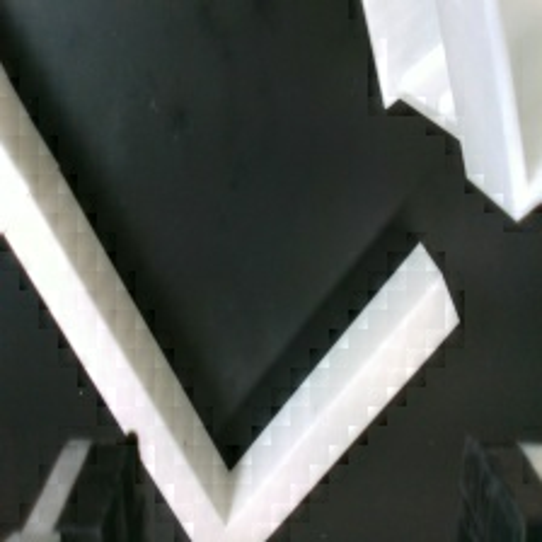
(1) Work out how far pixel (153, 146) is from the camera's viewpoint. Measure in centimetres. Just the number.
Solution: 21.7
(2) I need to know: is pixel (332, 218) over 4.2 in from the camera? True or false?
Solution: True
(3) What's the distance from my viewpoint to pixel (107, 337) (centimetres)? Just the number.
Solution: 20.7
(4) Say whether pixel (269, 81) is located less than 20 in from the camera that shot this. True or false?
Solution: True
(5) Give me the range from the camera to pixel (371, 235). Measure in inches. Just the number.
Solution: 9.1
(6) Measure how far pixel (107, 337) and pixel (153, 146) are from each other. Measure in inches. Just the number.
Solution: 2.5
